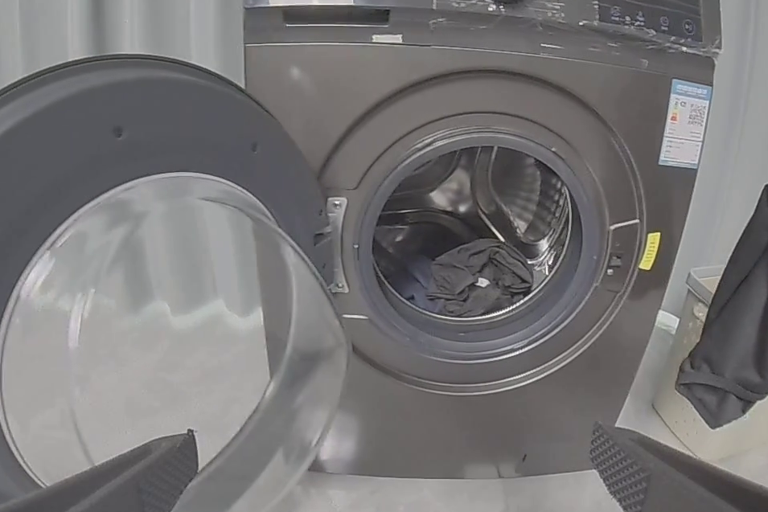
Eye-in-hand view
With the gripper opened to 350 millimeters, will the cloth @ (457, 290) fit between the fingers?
yep

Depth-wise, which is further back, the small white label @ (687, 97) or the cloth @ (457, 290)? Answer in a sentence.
Between the cloth @ (457, 290) and the small white label @ (687, 97), the one that lies farther from the camera is the cloth.

